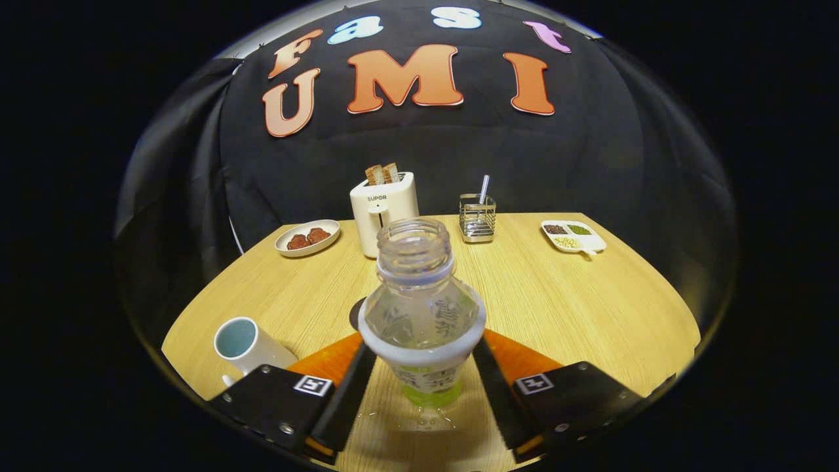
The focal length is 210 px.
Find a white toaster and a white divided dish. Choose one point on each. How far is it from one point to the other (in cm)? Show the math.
White toaster: pixel (383, 202), depth ~ 37.3 cm
White divided dish: pixel (592, 243), depth ~ 39.0 cm
Offset in the image plane ~ 47.2 cm
Depth offset = 39.0 - 37.3 = 1.7 cm
Straight-line distance = sqrt(offset in the image plane**2 + depth offset**2) = sqrt(47.2**2 + 1.7**2) = 47.2 cm
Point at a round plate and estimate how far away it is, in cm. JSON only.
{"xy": [328, 225], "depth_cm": 59.9}
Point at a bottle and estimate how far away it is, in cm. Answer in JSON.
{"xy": [423, 312], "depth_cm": 9.1}
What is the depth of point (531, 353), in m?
0.10
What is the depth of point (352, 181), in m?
0.65
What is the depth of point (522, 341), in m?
0.22
